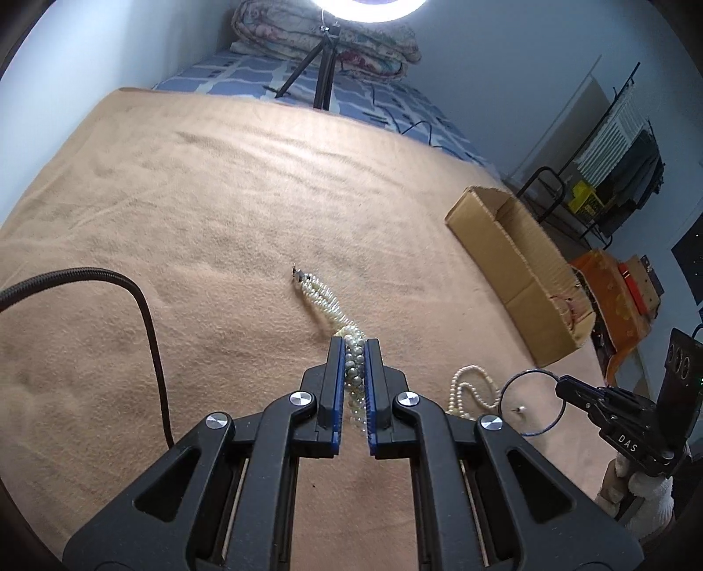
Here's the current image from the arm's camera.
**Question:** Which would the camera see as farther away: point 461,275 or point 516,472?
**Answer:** Point 461,275

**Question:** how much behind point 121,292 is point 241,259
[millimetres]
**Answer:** 62 mm

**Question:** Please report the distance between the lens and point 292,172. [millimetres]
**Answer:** 308 mm

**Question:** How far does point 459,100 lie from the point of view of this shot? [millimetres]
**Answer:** 1403 mm

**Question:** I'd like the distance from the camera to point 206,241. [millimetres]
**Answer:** 209 mm

